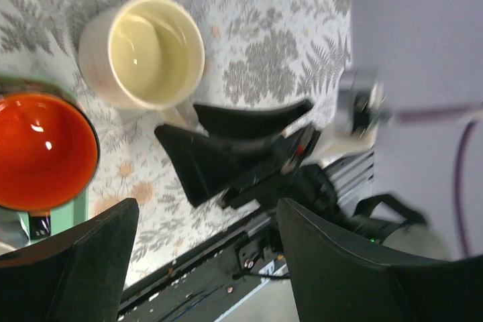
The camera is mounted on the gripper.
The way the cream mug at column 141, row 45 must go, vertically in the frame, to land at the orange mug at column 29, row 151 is down.
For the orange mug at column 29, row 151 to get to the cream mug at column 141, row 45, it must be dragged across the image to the right.
